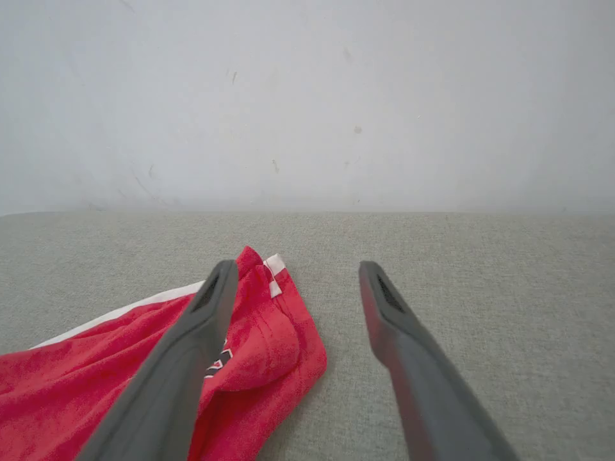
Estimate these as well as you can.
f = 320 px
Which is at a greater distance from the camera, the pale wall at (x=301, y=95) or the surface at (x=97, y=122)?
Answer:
The surface at (x=97, y=122).
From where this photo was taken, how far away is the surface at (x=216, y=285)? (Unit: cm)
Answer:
9 cm.
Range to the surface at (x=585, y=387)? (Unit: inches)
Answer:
6 in.
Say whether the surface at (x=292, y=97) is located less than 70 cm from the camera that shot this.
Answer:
Yes.
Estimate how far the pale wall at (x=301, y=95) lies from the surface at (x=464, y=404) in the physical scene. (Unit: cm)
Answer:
41 cm.
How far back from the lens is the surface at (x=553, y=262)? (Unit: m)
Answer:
0.22 m.
